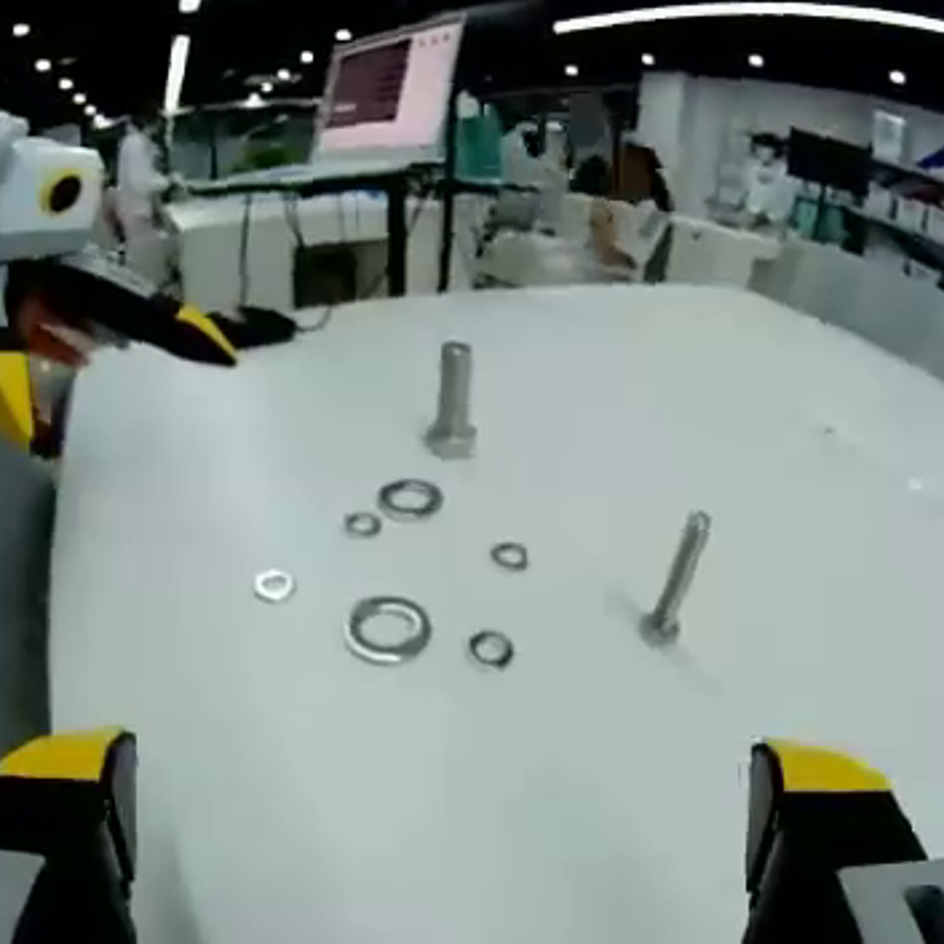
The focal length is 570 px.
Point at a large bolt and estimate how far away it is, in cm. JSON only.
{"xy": [447, 437], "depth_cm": 34.1}
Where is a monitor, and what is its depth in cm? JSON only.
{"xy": [389, 81], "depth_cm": 72.3}
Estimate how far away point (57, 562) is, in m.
0.248
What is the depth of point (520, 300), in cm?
68.8
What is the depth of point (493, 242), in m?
2.351
